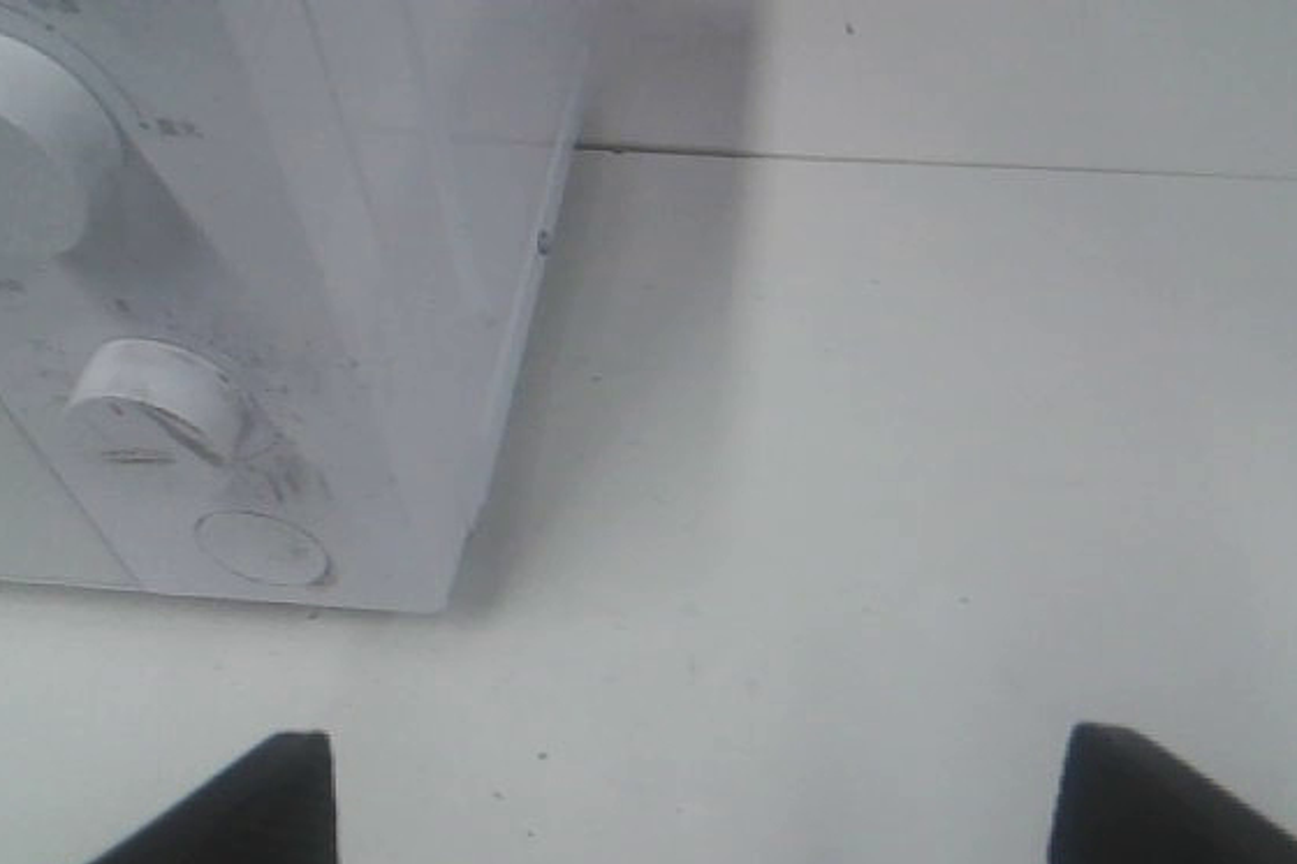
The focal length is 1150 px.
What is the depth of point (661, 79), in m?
0.534
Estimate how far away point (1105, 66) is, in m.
0.541
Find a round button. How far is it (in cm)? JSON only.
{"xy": [38, 144], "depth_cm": 19.5}
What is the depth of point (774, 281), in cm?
45.3
